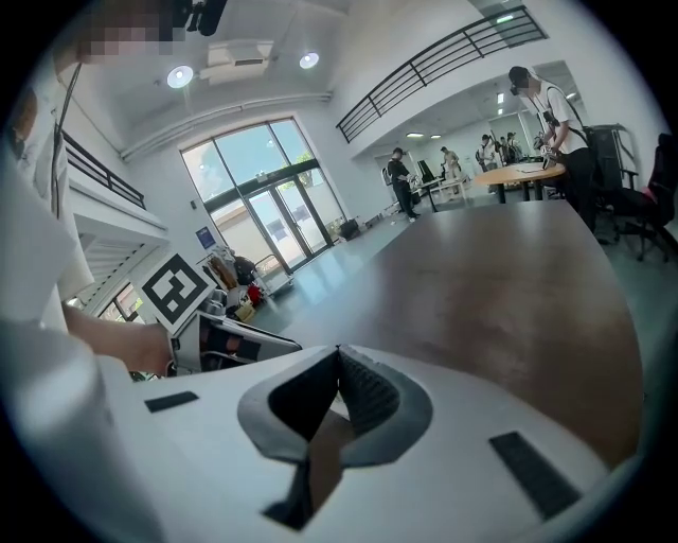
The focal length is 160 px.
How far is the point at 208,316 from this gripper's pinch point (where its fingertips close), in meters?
0.126

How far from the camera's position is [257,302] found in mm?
3537

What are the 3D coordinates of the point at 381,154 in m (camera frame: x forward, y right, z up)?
(5.544, 1.773, 4.613)

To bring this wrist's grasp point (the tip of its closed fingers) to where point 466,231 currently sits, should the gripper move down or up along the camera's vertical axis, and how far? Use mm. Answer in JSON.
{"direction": "up", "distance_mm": 195}

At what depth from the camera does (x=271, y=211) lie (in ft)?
13.699

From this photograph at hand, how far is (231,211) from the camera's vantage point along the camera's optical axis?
3.604 meters

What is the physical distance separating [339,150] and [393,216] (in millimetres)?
2956

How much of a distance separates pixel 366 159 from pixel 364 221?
246.0 centimetres

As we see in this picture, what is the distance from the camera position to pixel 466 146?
4.335 metres

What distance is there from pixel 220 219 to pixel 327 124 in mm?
4651

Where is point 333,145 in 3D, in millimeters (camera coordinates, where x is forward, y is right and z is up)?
(4605, -159, 4120)

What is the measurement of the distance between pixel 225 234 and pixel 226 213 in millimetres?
558

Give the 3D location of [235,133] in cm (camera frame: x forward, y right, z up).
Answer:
(333.2, -296.2, 393.3)

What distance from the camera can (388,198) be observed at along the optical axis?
5.961 metres

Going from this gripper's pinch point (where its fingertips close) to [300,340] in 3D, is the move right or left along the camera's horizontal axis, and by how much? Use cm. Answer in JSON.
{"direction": "left", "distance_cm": 10.7}

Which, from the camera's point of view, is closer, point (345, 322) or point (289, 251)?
point (345, 322)

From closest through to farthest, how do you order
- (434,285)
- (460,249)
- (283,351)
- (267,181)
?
1. (283,351)
2. (434,285)
3. (460,249)
4. (267,181)

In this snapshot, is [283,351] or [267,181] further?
[267,181]

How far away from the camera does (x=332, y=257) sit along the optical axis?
4285mm

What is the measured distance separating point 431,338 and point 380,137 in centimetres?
552.7

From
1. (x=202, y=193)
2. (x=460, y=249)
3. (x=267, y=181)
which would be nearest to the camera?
(x=460, y=249)

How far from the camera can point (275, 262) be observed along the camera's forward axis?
13.951 feet

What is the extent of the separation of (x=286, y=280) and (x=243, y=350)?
364.3 centimetres

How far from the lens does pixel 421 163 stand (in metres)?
5.963

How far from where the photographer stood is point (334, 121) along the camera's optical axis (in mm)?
4534

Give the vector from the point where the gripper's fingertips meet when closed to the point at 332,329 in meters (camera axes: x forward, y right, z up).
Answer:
(0.332, -0.010, -0.119)

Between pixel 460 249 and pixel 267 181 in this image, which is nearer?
pixel 460 249
